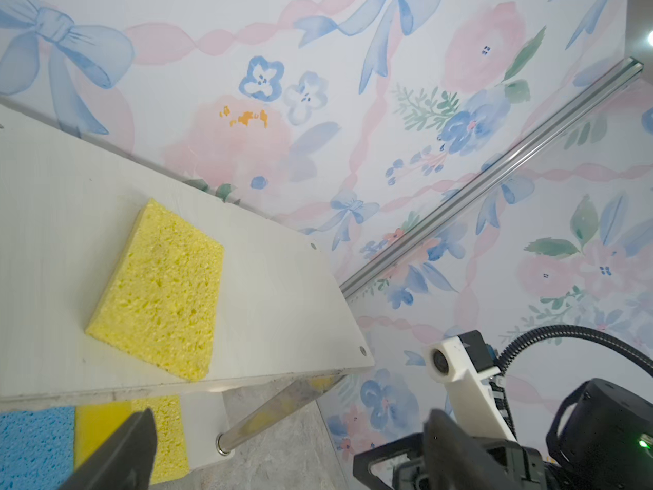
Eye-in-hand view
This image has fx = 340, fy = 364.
1. Which side border of the image, right or left, has more space between it and the blue sponge seen at (x=31, y=446)?
right
2. When swapping the metal leg seen at (x=305, y=390) and the pale yellow sponge seen at (x=99, y=418), which object travels toward the left of the frame: the metal leg seen at (x=305, y=390) or the pale yellow sponge seen at (x=99, y=418)?
the metal leg
3. After trading the spots of the metal leg seen at (x=305, y=390) and the blue sponge seen at (x=31, y=446), which way would the metal leg seen at (x=305, y=390) have moved in the picture, left or right?
left
4. Seen from the wrist camera, if a straight sideways move brings the gripper against the pale yellow sponge seen at (x=99, y=418), which side of the pale yellow sponge seen at (x=99, y=418), left or right, stays untouched?
left
